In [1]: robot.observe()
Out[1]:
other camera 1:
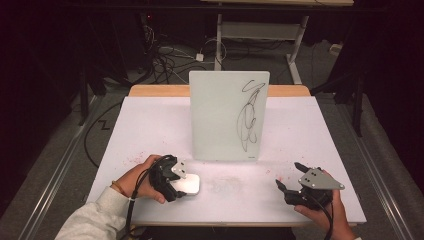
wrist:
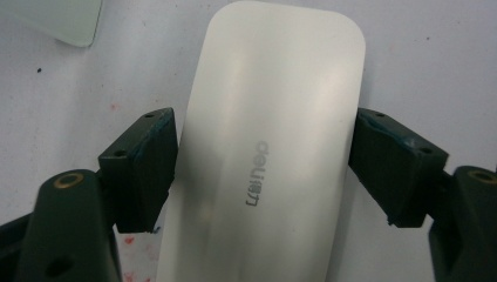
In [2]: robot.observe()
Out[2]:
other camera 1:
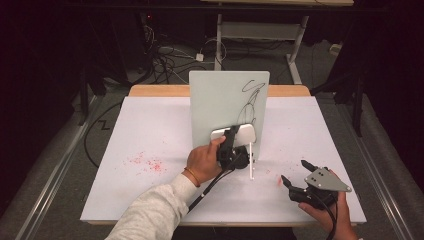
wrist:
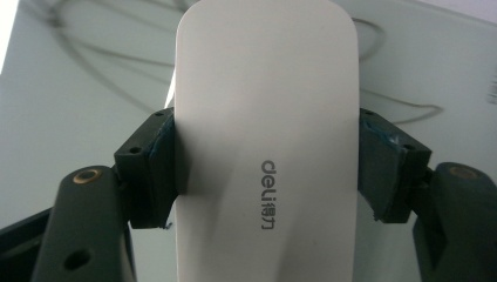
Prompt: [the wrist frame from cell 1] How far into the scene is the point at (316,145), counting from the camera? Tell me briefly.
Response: 8.8 centimetres or so.

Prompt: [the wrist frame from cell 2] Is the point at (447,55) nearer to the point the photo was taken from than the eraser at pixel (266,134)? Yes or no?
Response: No.

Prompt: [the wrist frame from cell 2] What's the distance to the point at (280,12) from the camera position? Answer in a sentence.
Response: Its depth is about 8.5 centimetres.

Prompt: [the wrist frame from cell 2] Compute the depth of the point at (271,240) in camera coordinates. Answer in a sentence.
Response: That's 8.9 centimetres.

